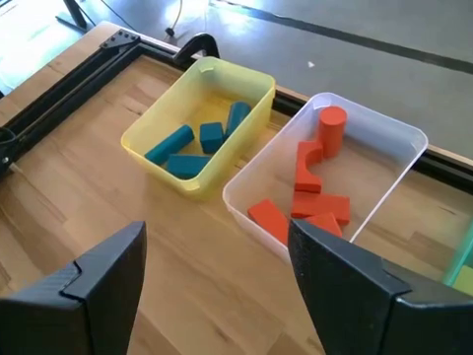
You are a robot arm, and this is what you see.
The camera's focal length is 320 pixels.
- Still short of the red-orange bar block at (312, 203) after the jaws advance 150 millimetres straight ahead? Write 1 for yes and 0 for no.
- 1
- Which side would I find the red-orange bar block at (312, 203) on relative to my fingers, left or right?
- right
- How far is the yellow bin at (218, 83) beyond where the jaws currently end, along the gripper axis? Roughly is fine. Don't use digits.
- four hundred six millimetres
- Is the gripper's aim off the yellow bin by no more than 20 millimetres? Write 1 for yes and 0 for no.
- 0
